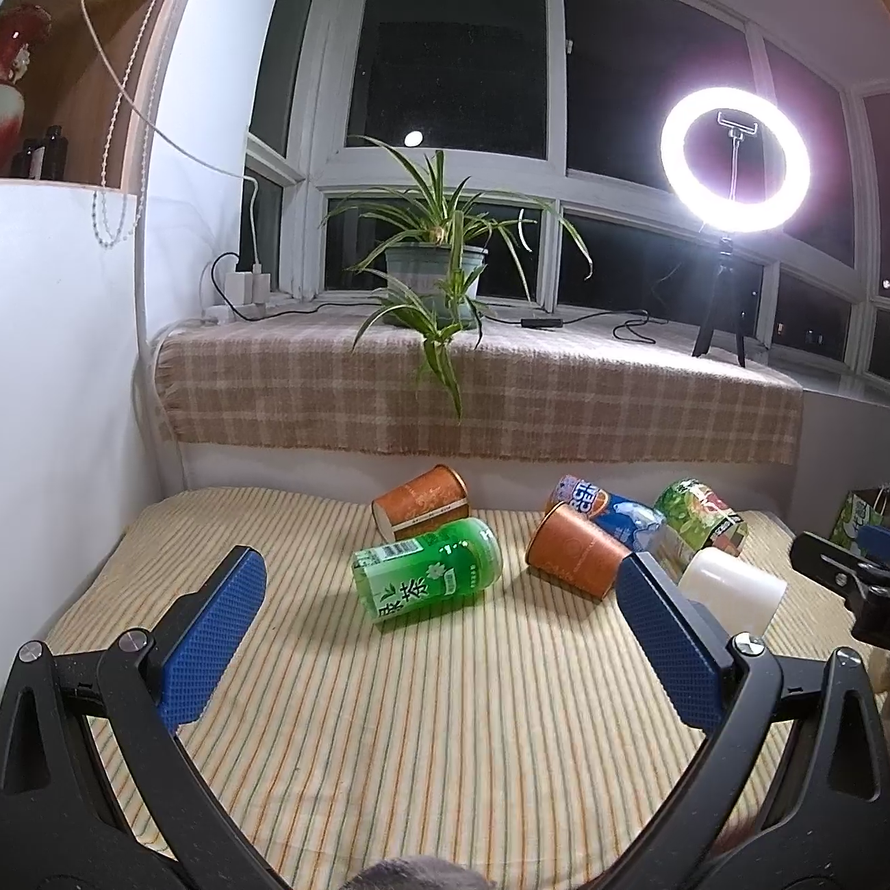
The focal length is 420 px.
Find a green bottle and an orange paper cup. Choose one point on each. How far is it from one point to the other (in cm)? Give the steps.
Green bottle: at (453, 561), depth ≈ 32.6 cm
Orange paper cup: at (571, 548), depth ≈ 35.1 cm
Gap in the image plane ≈ 10.6 cm
Depth gap = 35.1 - 32.6 = 2.5 cm
Distance = √(gap in the image plane² + depth gap²) = √(10.6² + 2.5²) = 10.9 cm
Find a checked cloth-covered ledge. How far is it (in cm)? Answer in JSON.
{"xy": [571, 393], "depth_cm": 46.7}
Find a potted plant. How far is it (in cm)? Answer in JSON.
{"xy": [419, 251], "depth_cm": 52.3}
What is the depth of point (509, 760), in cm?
20.4
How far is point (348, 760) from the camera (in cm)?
19.8
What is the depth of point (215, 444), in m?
0.492
